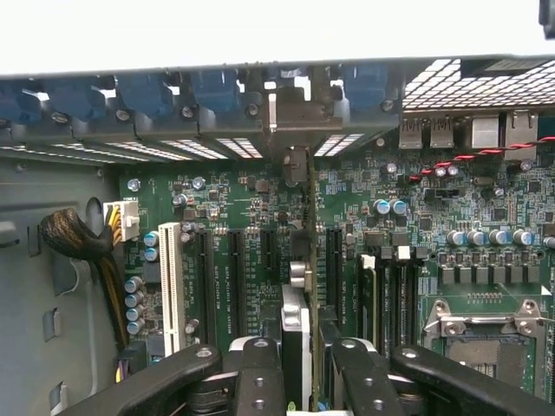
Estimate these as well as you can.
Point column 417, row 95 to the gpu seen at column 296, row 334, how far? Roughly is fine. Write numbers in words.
One hundred thirteen millimetres.

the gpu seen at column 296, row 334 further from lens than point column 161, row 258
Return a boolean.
False

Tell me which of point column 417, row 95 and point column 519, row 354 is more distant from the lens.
Point column 519, row 354.

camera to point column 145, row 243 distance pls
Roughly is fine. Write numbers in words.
Two hundred eighteen millimetres.

